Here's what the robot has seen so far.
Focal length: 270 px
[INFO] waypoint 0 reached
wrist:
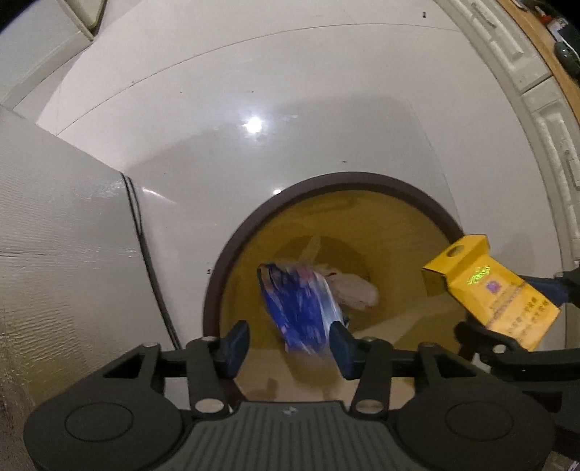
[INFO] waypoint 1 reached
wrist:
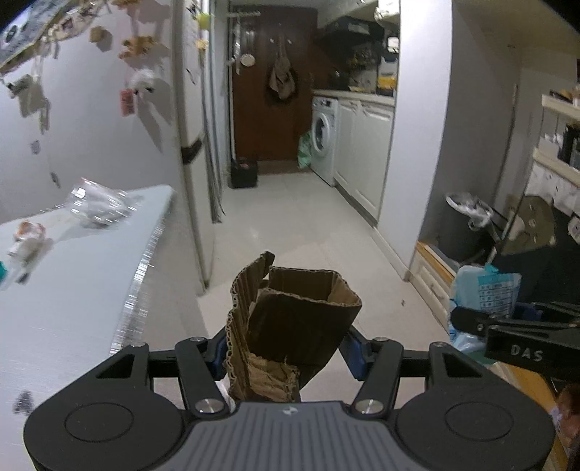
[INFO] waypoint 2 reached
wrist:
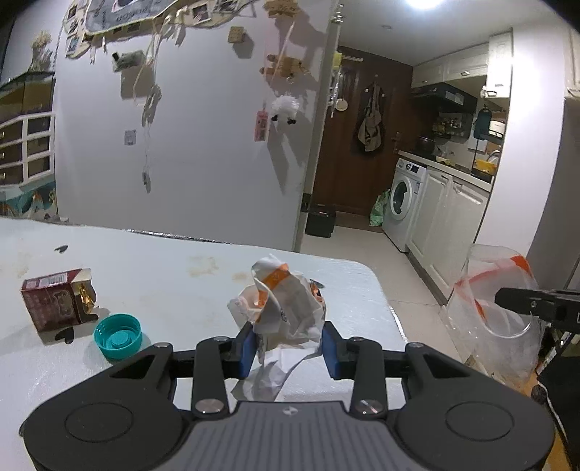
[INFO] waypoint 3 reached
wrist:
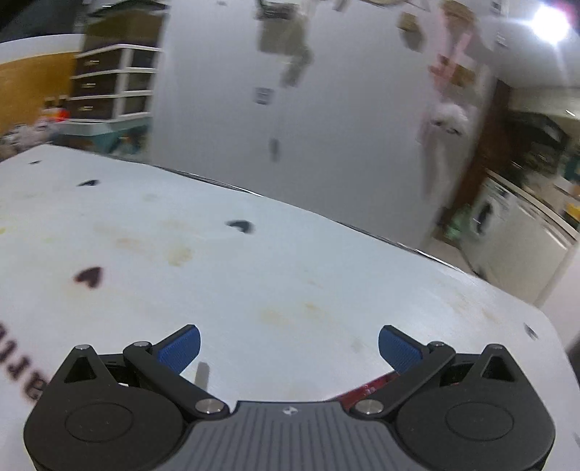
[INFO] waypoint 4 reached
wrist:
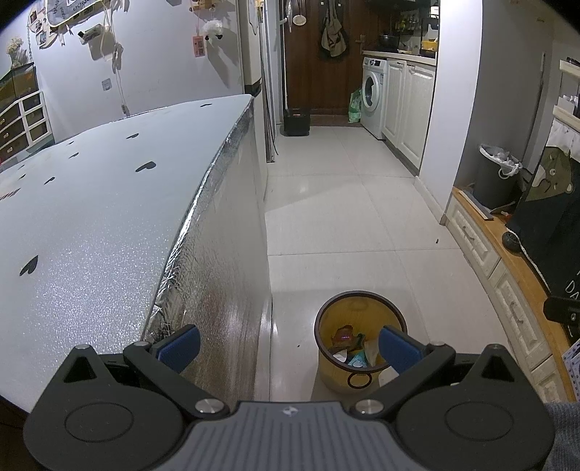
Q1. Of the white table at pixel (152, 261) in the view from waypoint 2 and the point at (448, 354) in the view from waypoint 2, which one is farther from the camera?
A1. The farther one is the point at (448, 354) in the view from waypoint 2.

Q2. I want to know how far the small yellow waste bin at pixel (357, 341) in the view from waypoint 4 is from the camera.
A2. Estimated at 81.2 centimetres.

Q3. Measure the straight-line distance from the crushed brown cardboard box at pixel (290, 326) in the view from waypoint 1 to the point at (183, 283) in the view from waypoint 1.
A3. About 37.0 centimetres, straight-line.

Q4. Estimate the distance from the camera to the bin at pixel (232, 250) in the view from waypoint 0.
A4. Maybe 19.5 centimetres.

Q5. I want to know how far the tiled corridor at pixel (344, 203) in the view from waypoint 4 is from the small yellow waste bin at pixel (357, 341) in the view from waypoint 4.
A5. 96.7 centimetres or so.

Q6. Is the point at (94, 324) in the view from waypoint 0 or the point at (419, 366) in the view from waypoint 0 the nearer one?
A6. It looks like the point at (419, 366) in the view from waypoint 0 is nearer.

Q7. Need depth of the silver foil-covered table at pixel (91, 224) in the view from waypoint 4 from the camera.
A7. Its depth is about 19.2 centimetres.

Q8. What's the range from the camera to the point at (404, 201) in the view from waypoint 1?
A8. Roughly 134.3 centimetres.

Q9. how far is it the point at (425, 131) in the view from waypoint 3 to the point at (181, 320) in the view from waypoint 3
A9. Looks like 82.7 centimetres.

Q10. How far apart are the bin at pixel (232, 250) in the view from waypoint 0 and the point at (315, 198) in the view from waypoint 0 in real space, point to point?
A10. Somewhere around 8.0 centimetres.

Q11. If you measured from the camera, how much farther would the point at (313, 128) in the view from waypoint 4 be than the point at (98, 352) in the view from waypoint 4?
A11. My estimate is 252.5 centimetres.

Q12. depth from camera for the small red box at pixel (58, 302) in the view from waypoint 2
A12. I'd estimate 20.7 centimetres.

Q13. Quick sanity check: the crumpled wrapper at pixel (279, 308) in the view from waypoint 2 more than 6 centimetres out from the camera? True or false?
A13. true

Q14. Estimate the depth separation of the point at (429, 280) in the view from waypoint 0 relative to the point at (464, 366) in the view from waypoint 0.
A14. 10.5 centimetres.

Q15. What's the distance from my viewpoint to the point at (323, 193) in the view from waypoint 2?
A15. Maybe 298.4 centimetres.

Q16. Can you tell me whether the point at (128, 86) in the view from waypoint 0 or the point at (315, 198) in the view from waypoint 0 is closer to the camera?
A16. The point at (315, 198) in the view from waypoint 0 is the nearer one.

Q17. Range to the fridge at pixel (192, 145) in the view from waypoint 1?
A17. Close to 99.1 centimetres.

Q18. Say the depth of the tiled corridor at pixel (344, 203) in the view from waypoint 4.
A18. The tiled corridor at pixel (344, 203) in the view from waypoint 4 sits about 155.8 centimetres away.

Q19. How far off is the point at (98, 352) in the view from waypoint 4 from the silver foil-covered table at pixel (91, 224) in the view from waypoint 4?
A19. Estimated: 14.2 centimetres.

